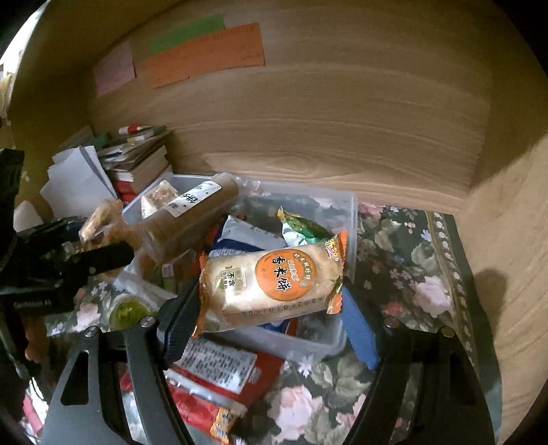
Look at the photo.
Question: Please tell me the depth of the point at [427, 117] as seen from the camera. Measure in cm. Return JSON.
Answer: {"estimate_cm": 18.1}

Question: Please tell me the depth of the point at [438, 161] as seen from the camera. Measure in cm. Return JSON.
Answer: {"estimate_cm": 21.1}

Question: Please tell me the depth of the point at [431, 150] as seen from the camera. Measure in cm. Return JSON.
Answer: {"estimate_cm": 20.8}

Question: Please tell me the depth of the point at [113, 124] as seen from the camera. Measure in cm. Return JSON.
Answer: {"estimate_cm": 32.4}

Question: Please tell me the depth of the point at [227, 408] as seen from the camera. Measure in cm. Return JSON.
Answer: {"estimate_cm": 10.5}

